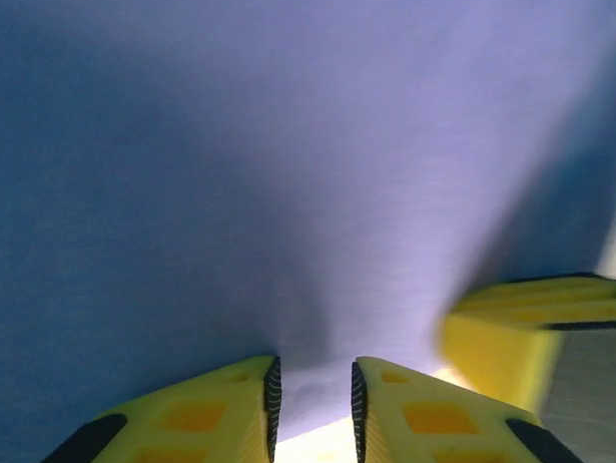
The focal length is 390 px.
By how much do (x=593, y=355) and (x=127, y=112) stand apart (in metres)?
0.131

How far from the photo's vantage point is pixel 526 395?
0.370ft

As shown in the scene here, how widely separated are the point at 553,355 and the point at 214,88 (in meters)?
0.114

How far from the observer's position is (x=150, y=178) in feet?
0.252

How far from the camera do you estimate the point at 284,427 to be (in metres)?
0.113

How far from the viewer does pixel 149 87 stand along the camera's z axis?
73mm

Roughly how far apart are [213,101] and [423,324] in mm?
100

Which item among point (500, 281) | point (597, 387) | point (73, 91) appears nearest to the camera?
point (73, 91)

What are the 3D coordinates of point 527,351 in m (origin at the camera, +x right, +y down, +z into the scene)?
(0.064, 0.035, 0.112)

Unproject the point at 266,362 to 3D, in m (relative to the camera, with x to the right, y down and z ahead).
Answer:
(-0.009, 0.028, 0.084)

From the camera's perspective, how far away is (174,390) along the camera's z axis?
0.234ft

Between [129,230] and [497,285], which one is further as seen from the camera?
[497,285]

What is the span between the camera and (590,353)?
107 mm

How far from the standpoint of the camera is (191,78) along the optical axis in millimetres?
76

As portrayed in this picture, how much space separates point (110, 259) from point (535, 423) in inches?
3.18

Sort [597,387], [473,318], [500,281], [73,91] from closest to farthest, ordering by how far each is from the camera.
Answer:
[73,91]
[597,387]
[473,318]
[500,281]

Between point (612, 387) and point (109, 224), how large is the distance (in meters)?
0.134

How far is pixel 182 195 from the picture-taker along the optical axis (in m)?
0.081

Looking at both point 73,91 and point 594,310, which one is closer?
point 73,91

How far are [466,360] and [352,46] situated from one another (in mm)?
104

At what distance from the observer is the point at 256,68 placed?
0.271 feet

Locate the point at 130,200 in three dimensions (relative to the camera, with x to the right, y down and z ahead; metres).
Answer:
(-0.035, -0.006, 0.076)

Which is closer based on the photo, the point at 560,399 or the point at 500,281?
the point at 560,399
